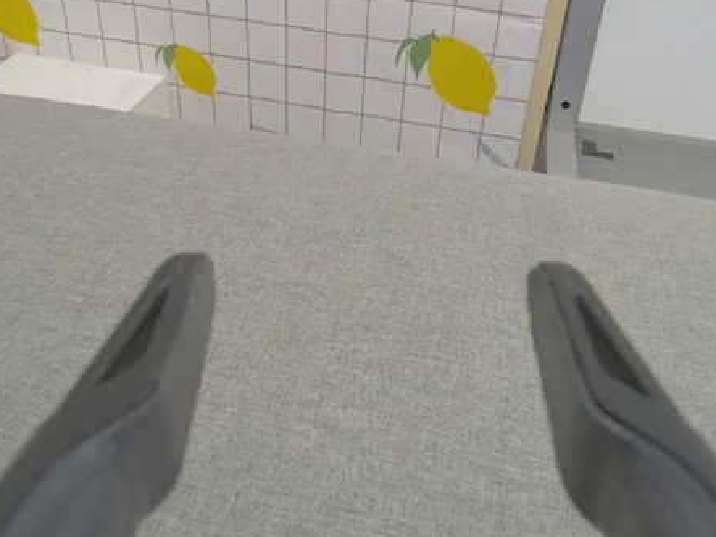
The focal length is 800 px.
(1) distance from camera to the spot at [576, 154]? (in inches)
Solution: Looks like 42 inches.
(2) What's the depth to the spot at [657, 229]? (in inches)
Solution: I'd say 16 inches.
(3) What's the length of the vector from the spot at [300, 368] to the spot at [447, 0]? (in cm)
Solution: It's about 67 centimeters.
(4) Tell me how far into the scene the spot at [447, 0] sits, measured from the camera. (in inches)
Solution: Maybe 34 inches.
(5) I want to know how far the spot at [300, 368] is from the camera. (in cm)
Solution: About 31 centimeters from the camera.
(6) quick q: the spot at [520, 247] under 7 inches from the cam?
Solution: no
